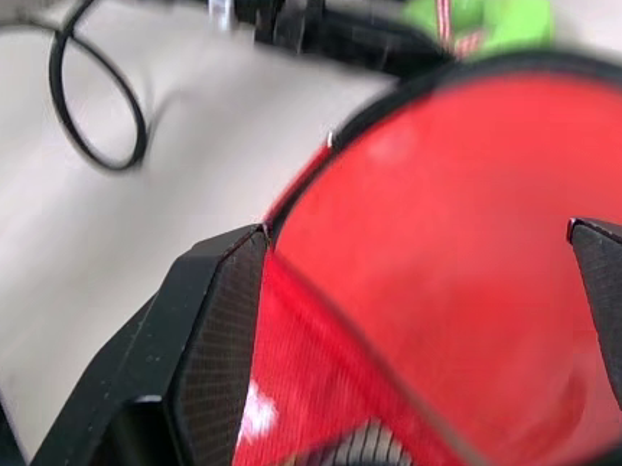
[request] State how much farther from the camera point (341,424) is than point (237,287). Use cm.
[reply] 9.4 cm
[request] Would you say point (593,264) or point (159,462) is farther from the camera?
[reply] point (593,264)
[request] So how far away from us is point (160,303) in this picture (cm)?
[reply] 7.3 cm
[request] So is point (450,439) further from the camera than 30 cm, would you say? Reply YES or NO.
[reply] NO
